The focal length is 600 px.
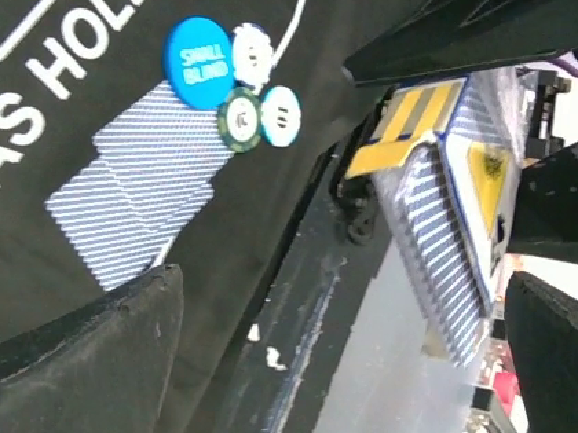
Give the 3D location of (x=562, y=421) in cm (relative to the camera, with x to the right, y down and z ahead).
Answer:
(4.9, 3.7, 10.3)

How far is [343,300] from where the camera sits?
495mm

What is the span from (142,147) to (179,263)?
0.227ft

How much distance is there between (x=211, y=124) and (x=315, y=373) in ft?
0.733

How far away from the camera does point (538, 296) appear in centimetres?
11.6

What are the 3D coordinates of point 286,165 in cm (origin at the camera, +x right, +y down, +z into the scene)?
(0.0, -3.5, 41.4)

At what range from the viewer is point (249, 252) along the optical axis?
1.285 feet

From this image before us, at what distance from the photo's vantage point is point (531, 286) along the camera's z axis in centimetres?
12.4

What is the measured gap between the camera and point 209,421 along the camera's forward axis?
37.9 cm

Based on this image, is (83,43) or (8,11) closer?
(8,11)

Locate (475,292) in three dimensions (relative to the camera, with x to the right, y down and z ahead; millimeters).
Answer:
(53, 22, 165)

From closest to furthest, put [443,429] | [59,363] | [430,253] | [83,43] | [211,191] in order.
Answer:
[59,363], [430,253], [83,43], [211,191], [443,429]

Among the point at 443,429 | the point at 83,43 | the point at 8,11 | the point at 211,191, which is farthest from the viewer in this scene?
the point at 443,429

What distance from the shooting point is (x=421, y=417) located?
661mm

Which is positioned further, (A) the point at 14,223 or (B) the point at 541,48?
(A) the point at 14,223

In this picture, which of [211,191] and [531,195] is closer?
[531,195]

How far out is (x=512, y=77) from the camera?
19.3 centimetres

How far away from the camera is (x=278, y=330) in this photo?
43.1 centimetres

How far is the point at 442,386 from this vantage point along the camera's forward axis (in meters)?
0.709

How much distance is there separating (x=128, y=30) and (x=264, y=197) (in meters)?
0.141

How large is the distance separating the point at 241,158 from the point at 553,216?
0.714 ft

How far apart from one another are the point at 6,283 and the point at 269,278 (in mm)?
189

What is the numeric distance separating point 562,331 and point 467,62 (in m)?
0.085
